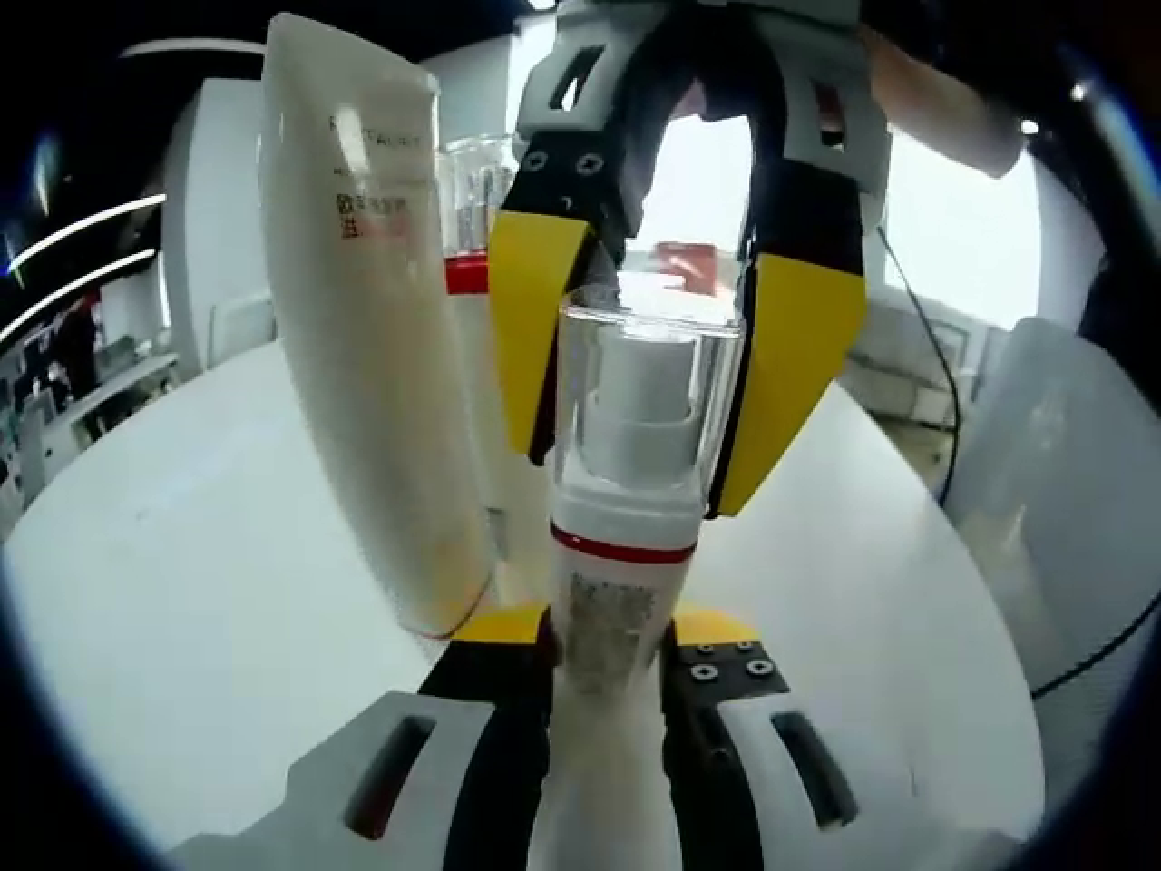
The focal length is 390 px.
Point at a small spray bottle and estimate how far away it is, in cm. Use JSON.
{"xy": [646, 367], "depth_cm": 5.3}
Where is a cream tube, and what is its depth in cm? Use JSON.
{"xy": [381, 258], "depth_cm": 6.0}
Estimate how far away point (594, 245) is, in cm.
6.9
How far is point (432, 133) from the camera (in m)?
0.071
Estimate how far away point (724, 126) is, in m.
1.630
